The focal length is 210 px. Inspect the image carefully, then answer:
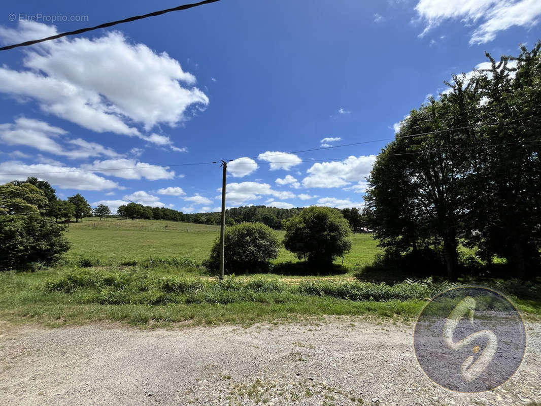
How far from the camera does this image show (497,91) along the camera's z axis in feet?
40.3

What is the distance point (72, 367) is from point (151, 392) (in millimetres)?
1967

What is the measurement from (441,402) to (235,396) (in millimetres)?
2942

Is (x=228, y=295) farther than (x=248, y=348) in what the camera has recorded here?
Yes

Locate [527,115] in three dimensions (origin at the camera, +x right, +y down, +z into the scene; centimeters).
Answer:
(1265, -429, 1038)

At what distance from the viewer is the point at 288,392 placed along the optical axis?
126 inches

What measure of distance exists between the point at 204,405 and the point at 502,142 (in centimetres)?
1661

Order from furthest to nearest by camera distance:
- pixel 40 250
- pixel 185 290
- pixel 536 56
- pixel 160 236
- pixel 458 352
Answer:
pixel 160 236
pixel 40 250
pixel 536 56
pixel 185 290
pixel 458 352

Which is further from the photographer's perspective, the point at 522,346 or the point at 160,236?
the point at 160,236

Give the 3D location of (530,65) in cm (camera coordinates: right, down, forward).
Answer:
(1381, -730, 1120)

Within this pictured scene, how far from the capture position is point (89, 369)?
3.82 meters

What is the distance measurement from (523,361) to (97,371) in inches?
304

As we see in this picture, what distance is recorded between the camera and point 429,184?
15.7 metres

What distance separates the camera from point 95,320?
617 cm

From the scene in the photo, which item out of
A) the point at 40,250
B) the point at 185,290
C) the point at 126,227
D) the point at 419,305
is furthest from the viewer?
the point at 126,227

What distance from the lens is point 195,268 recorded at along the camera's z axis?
1667cm

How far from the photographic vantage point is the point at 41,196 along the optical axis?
4691 cm

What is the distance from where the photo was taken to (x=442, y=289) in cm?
848

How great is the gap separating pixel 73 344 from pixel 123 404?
2920 millimetres

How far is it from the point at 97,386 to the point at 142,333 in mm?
2099

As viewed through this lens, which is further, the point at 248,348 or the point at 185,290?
the point at 185,290

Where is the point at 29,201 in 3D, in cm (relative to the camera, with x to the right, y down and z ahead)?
(-4710, -35, 4116)

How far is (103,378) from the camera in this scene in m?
3.55
